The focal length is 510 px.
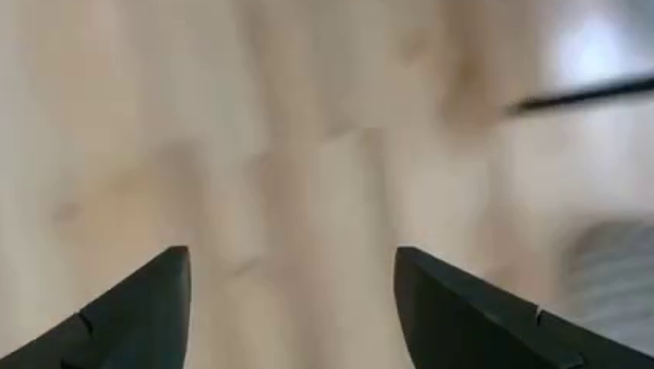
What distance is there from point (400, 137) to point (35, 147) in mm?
249

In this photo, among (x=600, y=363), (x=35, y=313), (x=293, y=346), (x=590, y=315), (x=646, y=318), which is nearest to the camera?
(x=600, y=363)

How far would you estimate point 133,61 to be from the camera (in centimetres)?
30.9

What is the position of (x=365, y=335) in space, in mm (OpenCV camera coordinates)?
(26, 108, 372)

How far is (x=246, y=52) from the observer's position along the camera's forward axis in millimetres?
338

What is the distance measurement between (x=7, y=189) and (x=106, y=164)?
2.36 inches

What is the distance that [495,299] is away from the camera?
0.279 feet

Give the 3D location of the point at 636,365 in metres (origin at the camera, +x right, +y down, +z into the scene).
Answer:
(0.037, 0.022, 0.067)

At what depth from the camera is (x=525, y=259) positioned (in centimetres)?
42.6

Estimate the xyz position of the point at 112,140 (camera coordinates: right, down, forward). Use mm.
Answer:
(-135, -27, 304)

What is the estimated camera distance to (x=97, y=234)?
30.0 centimetres

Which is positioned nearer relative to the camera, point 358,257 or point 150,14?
point 150,14

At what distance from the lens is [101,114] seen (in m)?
0.302

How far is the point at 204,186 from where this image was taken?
32.7 centimetres

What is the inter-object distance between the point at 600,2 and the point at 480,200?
0.203 m

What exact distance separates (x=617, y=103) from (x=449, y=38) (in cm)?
16.9

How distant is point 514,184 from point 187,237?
0.849ft

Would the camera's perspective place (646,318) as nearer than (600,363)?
No

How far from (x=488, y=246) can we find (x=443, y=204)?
2.05 inches

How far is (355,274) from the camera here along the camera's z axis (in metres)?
0.369

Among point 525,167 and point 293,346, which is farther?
point 525,167

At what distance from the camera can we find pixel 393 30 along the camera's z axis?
38.0 centimetres

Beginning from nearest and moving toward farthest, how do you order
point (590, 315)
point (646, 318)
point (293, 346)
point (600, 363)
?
point (600, 363), point (293, 346), point (646, 318), point (590, 315)
